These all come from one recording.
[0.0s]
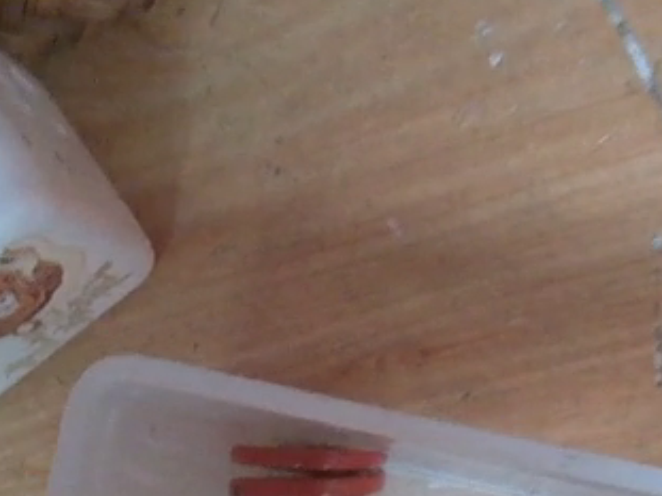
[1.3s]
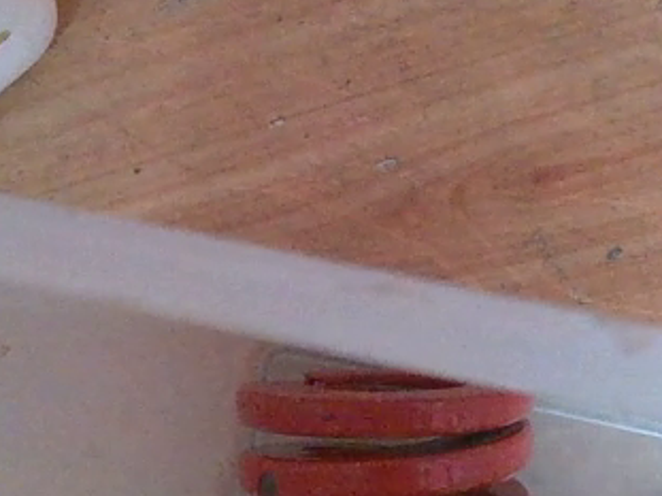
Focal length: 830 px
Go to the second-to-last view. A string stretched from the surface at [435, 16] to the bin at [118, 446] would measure 12cm.
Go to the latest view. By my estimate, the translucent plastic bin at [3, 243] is 11cm from the camera.
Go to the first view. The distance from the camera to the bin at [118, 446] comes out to 12cm.
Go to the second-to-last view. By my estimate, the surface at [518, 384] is 17cm from the camera.
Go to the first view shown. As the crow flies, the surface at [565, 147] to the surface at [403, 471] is 8cm.
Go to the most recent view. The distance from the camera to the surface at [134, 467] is 11cm.
